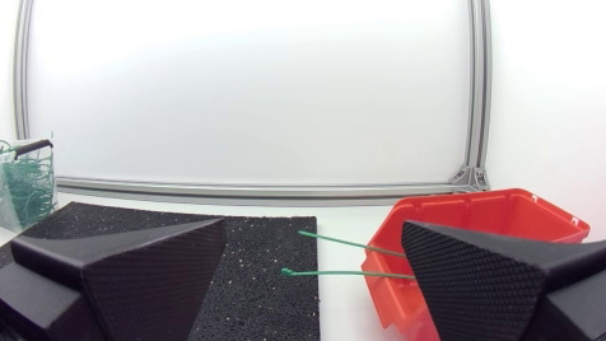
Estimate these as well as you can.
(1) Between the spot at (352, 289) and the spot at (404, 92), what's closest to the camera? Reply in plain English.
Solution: The closer one is the spot at (352, 289).
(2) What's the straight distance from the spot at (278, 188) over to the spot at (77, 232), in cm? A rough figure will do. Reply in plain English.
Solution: Looks like 44 cm.
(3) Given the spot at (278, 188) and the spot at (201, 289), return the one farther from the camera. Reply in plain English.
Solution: Probably the spot at (278, 188).
